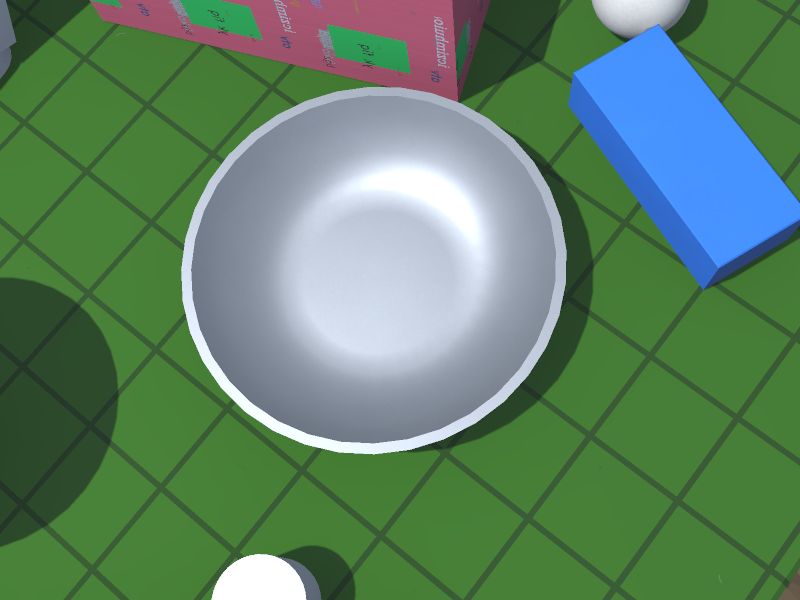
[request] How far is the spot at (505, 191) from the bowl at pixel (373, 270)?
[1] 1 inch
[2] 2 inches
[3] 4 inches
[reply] [2]
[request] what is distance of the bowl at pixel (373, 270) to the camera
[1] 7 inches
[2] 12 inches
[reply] [2]
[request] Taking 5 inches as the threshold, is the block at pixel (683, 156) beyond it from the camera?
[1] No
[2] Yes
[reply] [2]
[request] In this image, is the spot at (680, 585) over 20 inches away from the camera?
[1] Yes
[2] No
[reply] [2]
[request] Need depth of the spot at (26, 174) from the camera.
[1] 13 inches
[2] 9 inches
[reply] [1]
